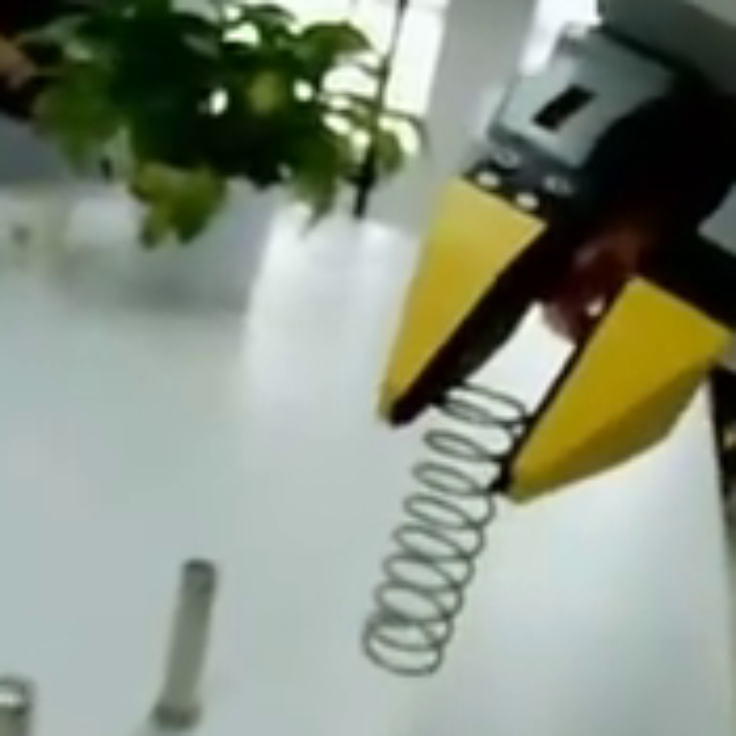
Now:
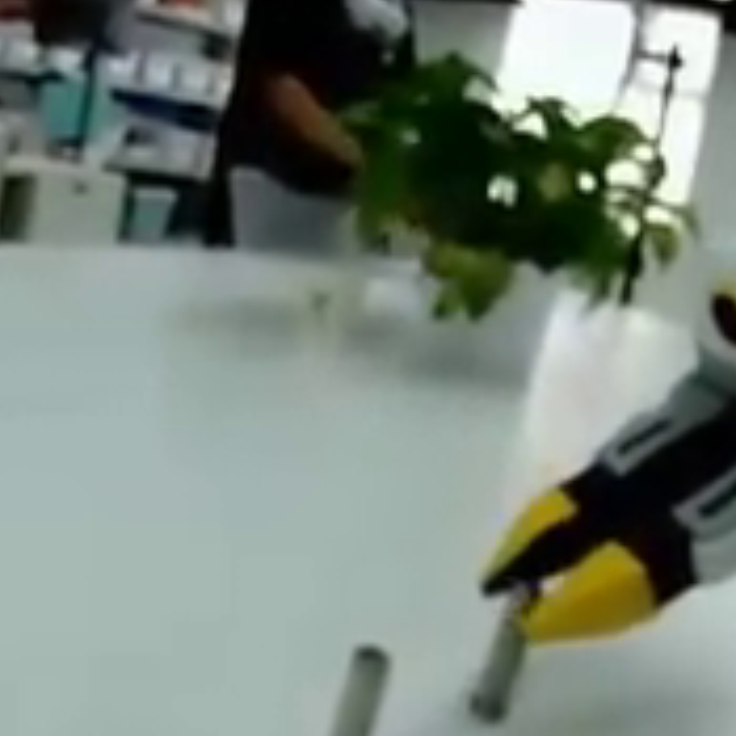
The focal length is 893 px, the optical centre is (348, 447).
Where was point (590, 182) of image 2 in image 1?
[307, 91]
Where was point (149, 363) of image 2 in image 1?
out of view
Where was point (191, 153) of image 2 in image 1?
out of view
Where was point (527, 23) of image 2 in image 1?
out of view
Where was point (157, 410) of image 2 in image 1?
out of view
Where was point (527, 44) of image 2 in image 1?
out of view
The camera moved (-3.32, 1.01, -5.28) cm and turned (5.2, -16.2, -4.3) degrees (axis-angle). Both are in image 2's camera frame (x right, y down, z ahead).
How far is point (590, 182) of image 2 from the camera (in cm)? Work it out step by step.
Same point in image 1: (307, 91)
Lens distortion: too large to triangulate
Depth ≈ 84.5 cm
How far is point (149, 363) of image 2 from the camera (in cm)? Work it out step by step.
Same point in image 1: out of view, so can't triangulate
Depth ≈ 73.1 cm
